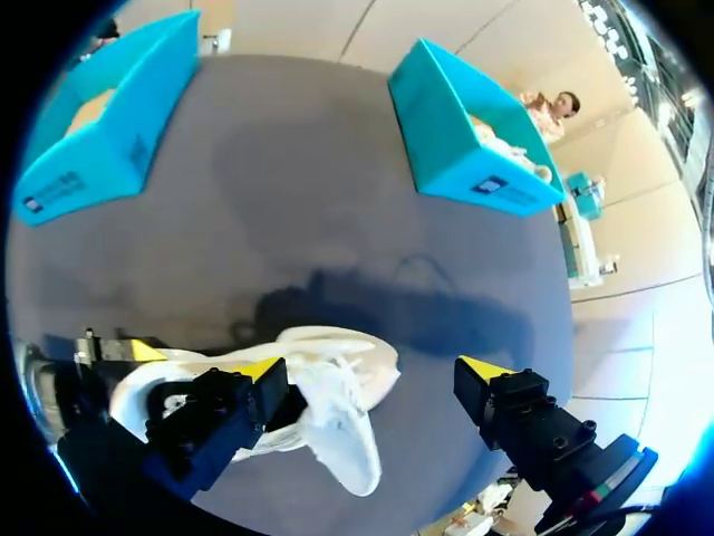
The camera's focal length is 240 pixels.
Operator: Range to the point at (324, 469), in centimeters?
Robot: That's 21.9 centimeters.
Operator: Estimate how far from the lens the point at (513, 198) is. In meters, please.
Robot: Approximately 0.385 meters.
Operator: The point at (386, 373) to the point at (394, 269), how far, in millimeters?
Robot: My estimate is 142 millimeters.
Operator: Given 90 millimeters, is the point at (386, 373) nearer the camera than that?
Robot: No.
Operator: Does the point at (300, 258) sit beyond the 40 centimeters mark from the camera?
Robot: No.
